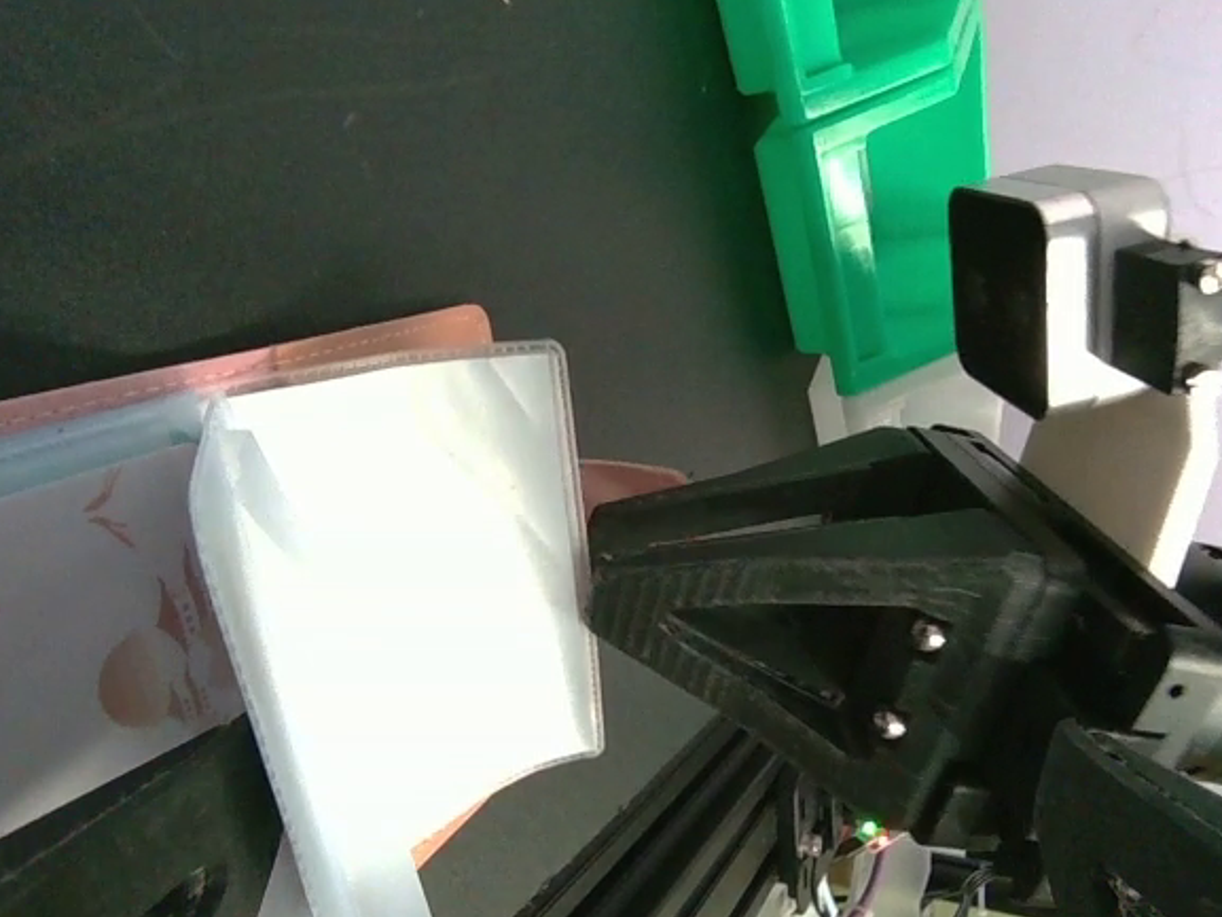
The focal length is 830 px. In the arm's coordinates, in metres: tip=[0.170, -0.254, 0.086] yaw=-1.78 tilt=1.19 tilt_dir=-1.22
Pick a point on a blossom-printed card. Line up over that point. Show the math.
Blossom-printed card: pixel (98, 617)
Going straight down, the gripper lands at: (211, 708)
Offset right in the picture: about -0.022 m
Offset up in the picture: about 0.016 m
Picture right, in the arm's axes = (cos(yaw), sin(yaw)) = (cos(-1.78), sin(-1.78)) = (-0.208, -0.978)
Picture up, in the arm's axes = (-sin(yaw), cos(yaw)) = (0.978, -0.208)
Move = offset right * picture right + offset up * picture up = -0.022 * (-0.208, -0.978) + 0.016 * (0.978, -0.208) = (0.020, 0.018) m
Goal = tip + move = (0.170, -0.254) + (0.020, 0.018) = (0.190, -0.236) m
Distance to move = sqrt(0.020^2 + 0.018^2) = 0.027 m
Lined up to begin with (within 0.02 m)? 0.027 >= 0.02, so no
